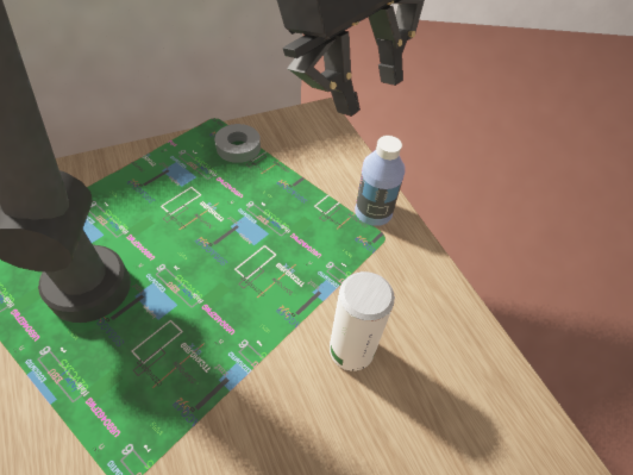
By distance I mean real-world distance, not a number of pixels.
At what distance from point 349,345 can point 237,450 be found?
0.16 m

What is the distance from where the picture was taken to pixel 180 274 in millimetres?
576

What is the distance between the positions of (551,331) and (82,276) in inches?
56.54

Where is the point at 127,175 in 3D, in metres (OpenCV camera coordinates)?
(-0.279, -0.091, 0.676)

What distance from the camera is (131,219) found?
2.053 feet

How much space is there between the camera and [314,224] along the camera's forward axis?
2.091 ft

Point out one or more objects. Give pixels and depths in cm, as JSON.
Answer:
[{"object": "can", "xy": [359, 319], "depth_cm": 40.6}, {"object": "bottle", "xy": [380, 182], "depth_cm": 57.3}]

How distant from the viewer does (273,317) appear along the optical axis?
1.788 feet

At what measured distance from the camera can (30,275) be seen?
1.852 ft

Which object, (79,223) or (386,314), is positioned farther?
(79,223)

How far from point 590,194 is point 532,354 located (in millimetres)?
861

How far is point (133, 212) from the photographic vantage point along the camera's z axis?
634 mm

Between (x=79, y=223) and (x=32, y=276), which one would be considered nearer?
(x=79, y=223)

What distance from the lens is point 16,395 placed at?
1.562 ft

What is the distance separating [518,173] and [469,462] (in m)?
1.70

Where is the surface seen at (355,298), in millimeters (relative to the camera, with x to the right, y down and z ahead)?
(37, 57, 413)

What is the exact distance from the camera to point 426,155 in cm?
194.7

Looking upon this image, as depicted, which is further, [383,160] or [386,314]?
[383,160]
